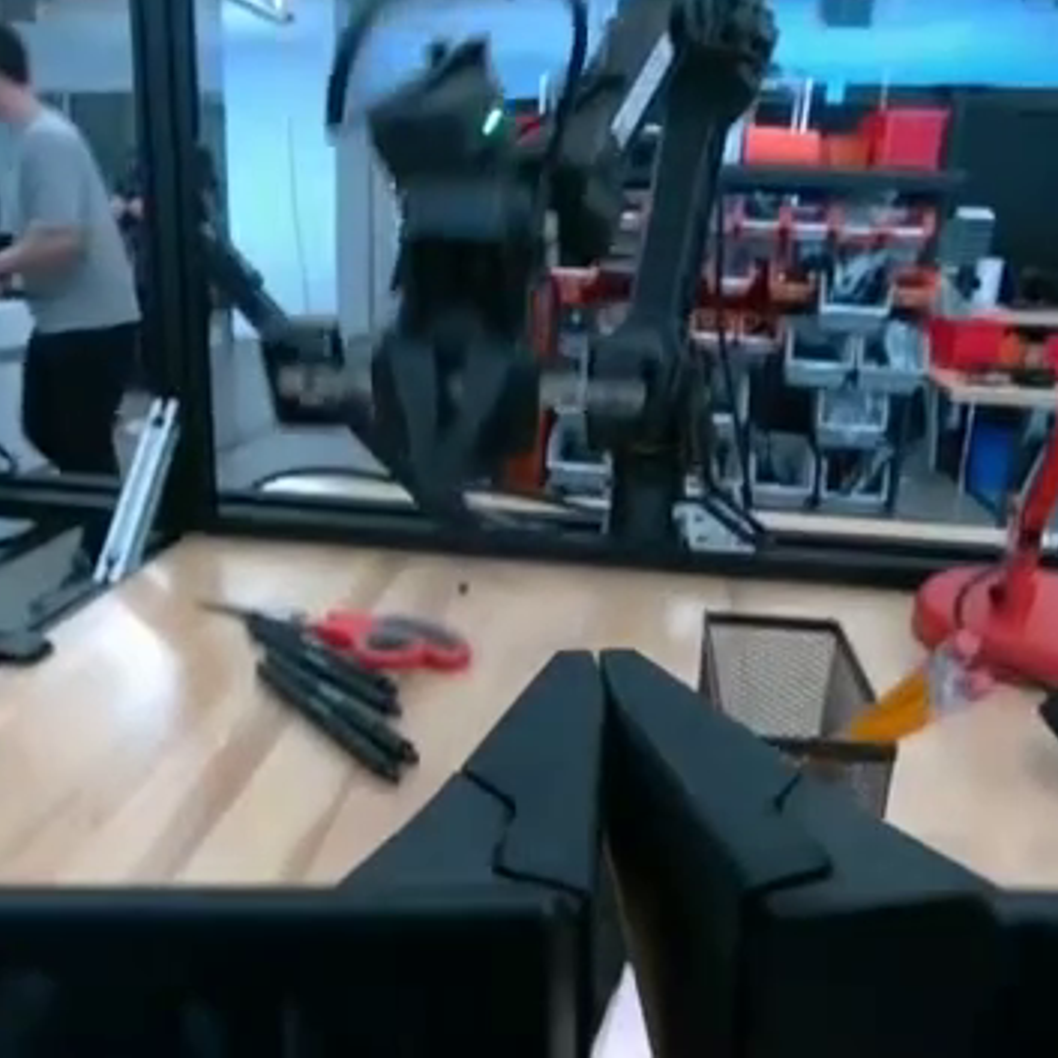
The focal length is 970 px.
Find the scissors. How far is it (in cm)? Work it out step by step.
Position in the image: (394, 642)
Opposite edges: (315, 635), (470, 651)
Span in the image = √((470 - 315)² + (651 - 635)²) = 156 px
True span ≈ 9.4 cm
Depth = focal length × true span / span in the image = 970 × 9.4 / 156 = 58.4 cm
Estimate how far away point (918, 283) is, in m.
2.112
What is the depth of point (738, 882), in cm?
5.8
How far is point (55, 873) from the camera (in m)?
0.380
